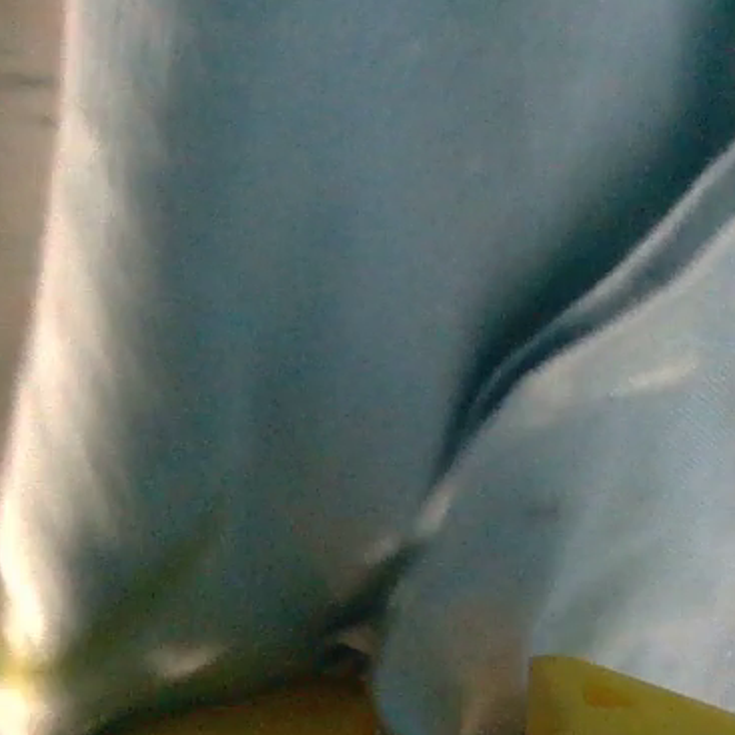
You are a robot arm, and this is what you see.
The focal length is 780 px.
> how far the t-shirt @ x=397, y=231 from gripper fingers
[A] 56 millimeters
[B] 29 millimeters
A
